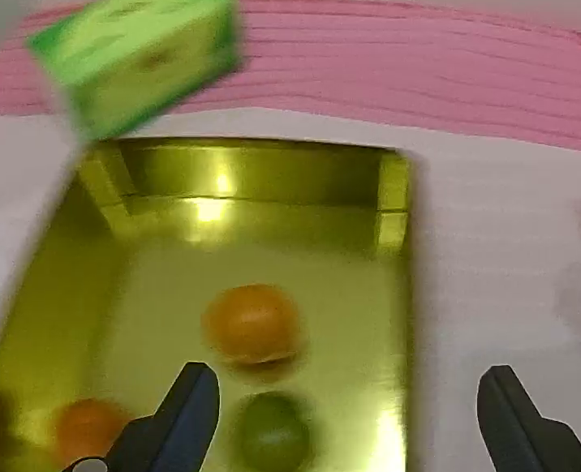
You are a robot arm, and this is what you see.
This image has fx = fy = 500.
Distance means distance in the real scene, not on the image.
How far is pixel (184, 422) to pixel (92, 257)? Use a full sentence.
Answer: A straight line from pixel (184, 422) to pixel (92, 257) would be 186mm long.
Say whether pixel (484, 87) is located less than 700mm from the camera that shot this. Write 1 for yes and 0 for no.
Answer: 1
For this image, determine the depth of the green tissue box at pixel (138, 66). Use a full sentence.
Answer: The green tissue box at pixel (138, 66) lies at roughly 296mm from the camera.
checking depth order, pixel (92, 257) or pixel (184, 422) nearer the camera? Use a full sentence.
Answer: Of pixel (92, 257) and pixel (184, 422), the shallower in depth is pixel (184, 422).
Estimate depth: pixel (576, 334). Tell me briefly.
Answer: Pixel (576, 334) lies at roughly 211mm from the camera.
